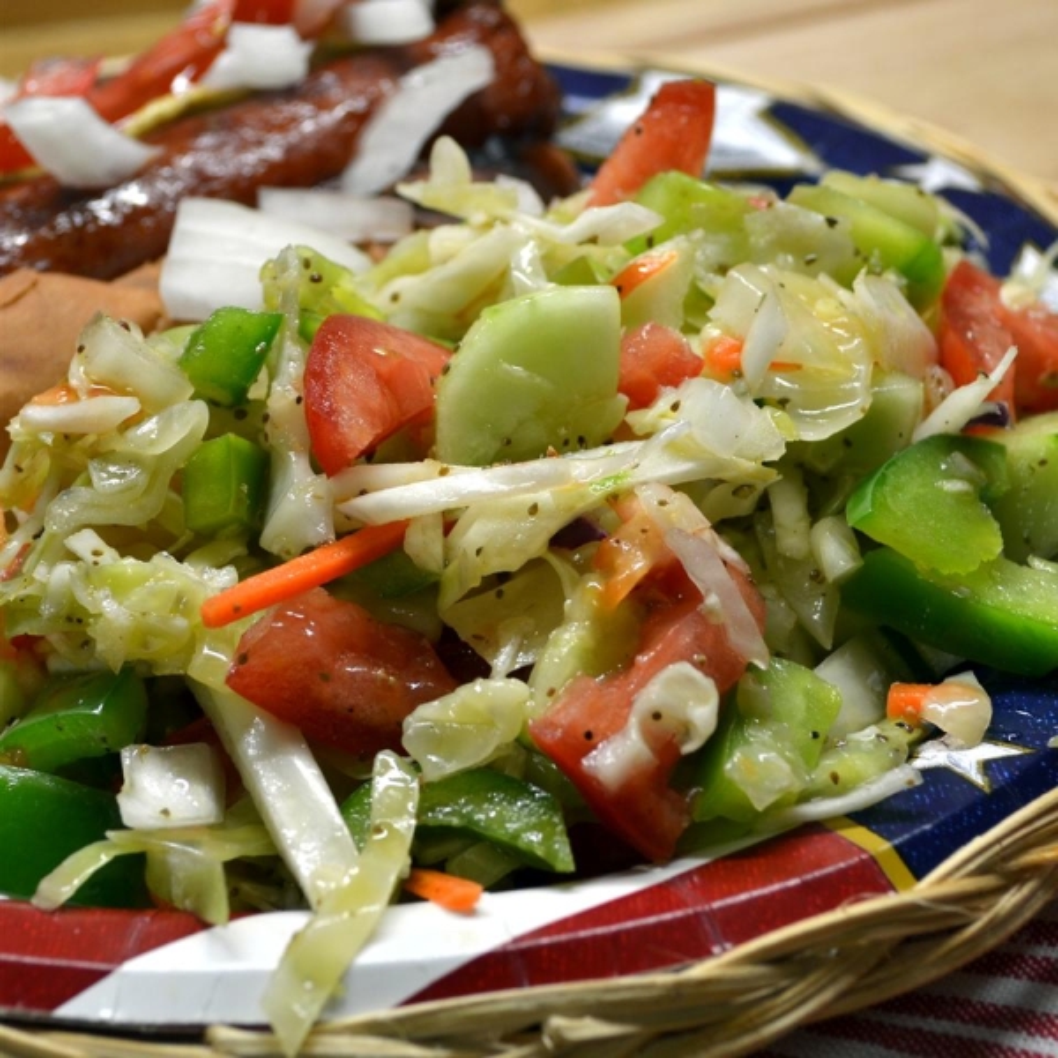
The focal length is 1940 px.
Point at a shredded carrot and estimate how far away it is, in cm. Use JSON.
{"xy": [302, 573], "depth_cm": 22.5}
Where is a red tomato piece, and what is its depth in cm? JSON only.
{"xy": [614, 704], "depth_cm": 21.6}
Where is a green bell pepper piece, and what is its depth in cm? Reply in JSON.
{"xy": [484, 815], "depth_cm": 21.6}
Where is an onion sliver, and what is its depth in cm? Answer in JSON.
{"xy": [233, 256], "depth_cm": 28.5}
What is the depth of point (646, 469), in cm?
23.3
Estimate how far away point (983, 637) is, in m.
0.233
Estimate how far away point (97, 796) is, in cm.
22.6
